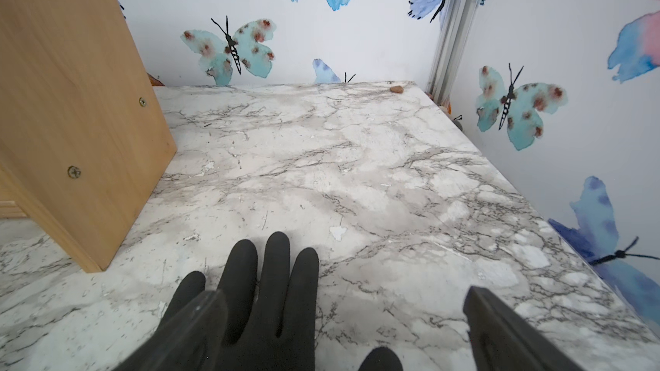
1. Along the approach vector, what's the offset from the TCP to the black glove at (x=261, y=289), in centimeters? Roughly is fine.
5
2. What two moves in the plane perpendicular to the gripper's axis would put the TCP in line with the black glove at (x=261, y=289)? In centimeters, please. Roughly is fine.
5 left, 6 down
